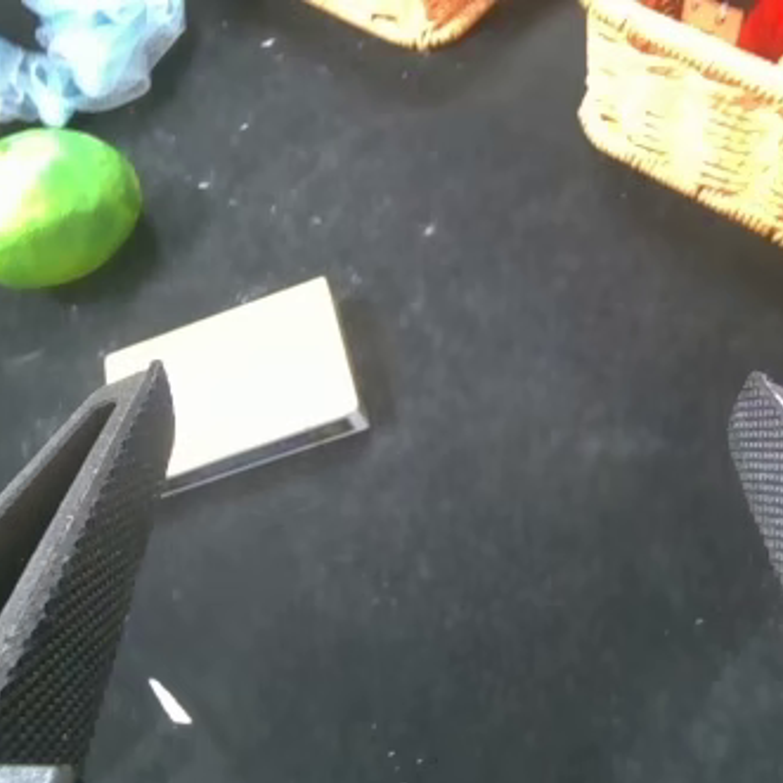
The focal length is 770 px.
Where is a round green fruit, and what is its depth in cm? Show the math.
Location: (46, 190)
Edges: (41, 128), (41, 287)
Span in the image = 287 - 128 = 159 px
True span ≈ 6.6 cm
Depth = focal length * true span / span in the image = 770 * 6.6 / 159 = 32.0 cm
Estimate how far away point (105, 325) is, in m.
0.34
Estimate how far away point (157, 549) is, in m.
0.29
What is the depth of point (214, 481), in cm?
29.9
